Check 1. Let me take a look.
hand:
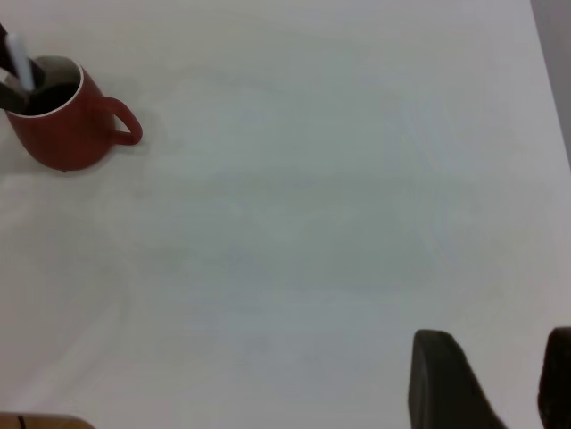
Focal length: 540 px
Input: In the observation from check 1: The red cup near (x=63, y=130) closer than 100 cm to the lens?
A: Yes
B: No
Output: A
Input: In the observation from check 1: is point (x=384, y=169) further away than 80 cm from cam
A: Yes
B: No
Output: B
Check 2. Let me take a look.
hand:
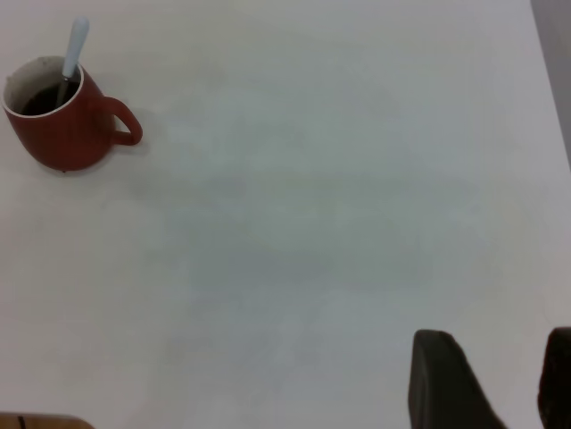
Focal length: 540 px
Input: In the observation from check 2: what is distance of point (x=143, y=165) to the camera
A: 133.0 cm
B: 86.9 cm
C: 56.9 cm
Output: C
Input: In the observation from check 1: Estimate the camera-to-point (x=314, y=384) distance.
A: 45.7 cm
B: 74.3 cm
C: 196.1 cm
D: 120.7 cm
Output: A
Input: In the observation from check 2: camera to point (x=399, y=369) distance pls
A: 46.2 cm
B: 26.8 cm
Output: A
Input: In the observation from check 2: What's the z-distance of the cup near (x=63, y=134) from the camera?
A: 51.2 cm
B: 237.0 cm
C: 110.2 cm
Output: A
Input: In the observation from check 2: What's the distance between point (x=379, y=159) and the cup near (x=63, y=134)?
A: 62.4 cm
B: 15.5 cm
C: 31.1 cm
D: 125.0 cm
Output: C
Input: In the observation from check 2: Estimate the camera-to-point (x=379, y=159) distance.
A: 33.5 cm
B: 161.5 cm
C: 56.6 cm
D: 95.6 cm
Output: C
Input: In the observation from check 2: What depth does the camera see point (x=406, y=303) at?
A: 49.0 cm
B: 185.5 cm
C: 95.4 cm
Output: A
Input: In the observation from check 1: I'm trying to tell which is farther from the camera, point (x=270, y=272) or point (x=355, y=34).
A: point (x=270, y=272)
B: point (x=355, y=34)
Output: B
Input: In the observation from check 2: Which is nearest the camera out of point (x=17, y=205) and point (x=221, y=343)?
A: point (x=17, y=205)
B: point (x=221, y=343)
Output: B
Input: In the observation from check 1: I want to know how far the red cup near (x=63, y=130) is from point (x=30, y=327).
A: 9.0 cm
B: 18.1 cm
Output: B
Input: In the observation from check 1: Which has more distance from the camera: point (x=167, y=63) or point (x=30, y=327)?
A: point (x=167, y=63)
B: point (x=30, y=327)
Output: A
